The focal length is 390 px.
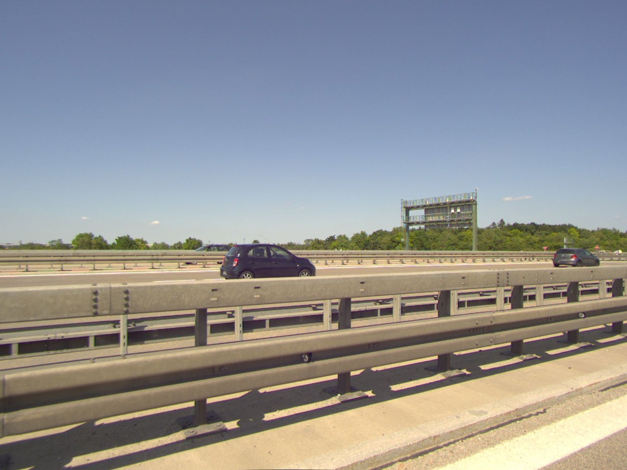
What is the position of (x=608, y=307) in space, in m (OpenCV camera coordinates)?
(3.96, 0.93, 5.41)

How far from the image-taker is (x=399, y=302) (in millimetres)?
6269

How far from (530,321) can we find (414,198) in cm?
7160

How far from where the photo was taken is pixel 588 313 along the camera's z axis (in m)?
5.02

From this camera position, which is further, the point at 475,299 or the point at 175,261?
the point at 175,261

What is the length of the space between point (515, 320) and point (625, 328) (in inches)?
143

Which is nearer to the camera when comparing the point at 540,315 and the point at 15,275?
the point at 540,315

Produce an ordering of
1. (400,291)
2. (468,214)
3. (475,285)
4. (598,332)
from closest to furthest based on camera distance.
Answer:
1. (400,291)
2. (475,285)
3. (598,332)
4. (468,214)

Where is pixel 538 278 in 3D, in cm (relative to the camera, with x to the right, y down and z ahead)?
(274, 51, 487)

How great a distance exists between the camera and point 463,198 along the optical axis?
65.1 metres

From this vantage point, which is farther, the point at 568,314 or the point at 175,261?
the point at 175,261

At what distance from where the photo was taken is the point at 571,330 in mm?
5605

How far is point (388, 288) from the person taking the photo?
11.7 feet

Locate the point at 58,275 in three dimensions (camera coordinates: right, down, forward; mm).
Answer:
(-10077, 1551, 14756)

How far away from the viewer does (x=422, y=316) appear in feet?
29.6

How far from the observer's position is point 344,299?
3.47 m

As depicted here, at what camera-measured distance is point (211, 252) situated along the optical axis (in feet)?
44.6

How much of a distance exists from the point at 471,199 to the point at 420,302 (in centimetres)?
6229

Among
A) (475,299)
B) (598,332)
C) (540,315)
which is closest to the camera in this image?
(540,315)

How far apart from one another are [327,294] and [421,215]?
2836 inches

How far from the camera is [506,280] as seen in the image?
4.53 metres

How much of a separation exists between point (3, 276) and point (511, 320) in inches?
668

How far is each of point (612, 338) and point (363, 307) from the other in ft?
11.7
